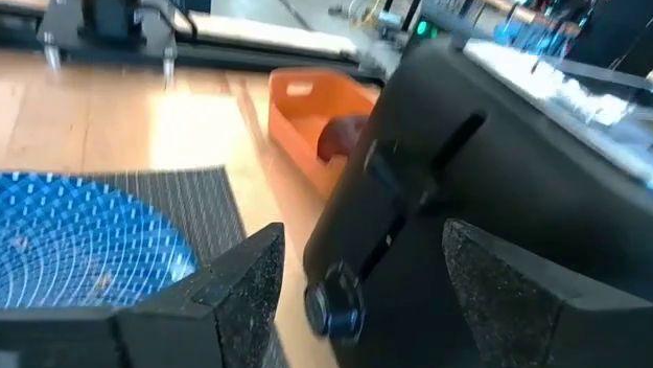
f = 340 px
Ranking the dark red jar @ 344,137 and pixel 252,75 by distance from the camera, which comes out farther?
Pixel 252,75.
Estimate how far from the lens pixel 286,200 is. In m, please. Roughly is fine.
0.30 metres.
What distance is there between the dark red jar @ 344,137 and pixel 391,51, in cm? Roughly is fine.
344 centimetres.
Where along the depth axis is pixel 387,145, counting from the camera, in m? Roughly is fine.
0.15 metres.
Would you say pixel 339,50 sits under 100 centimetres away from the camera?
Yes.
